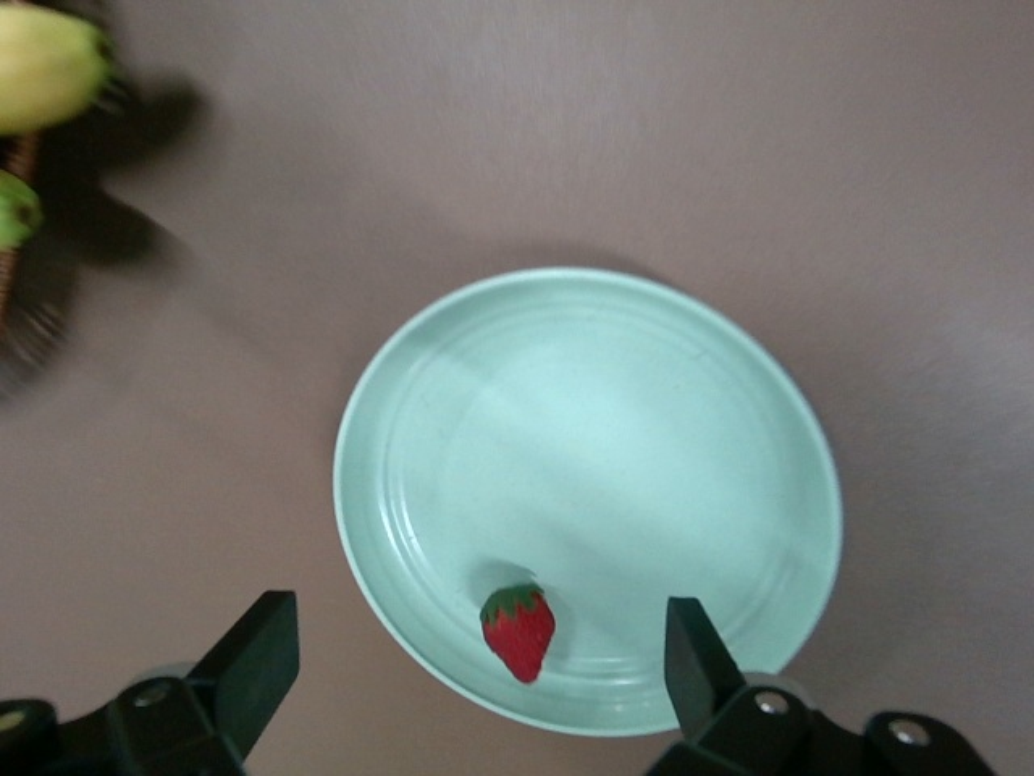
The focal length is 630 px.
To land on the plate @ (569, 429), should the red strawberry @ (519, 623) move up or down on screen?
up
Is the red strawberry @ (519, 623) narrow enough for the robot's fingers, which open to 0.6 in? Reply YES or NO.
NO
